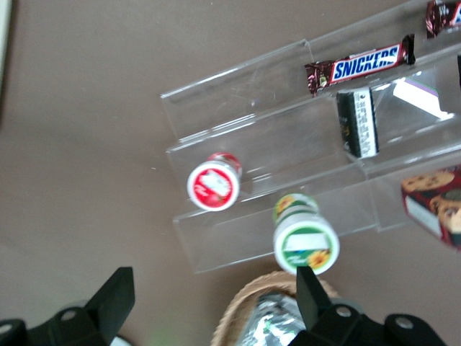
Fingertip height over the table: 0.32 meters
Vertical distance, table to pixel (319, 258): 0.23 meters
